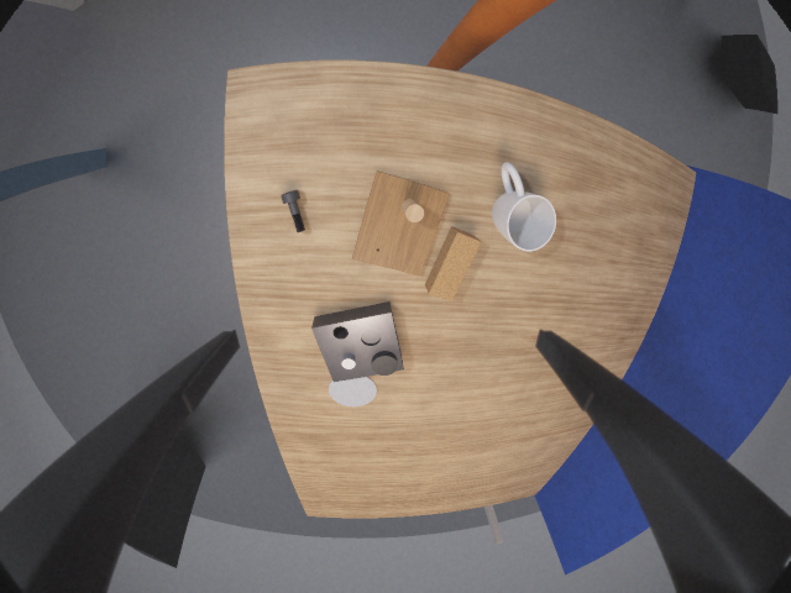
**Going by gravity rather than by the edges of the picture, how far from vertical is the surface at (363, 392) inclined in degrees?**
90

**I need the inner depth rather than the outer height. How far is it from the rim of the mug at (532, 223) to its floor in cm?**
6

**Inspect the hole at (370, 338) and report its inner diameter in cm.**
3

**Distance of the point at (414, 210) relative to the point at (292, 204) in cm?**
15

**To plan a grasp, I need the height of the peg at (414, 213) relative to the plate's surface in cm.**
4

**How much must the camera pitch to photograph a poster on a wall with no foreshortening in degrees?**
62

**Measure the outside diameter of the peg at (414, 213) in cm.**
2

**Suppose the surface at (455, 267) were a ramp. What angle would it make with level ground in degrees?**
0

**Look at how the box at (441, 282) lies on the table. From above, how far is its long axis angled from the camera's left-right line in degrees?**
69

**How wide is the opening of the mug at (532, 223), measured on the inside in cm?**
7

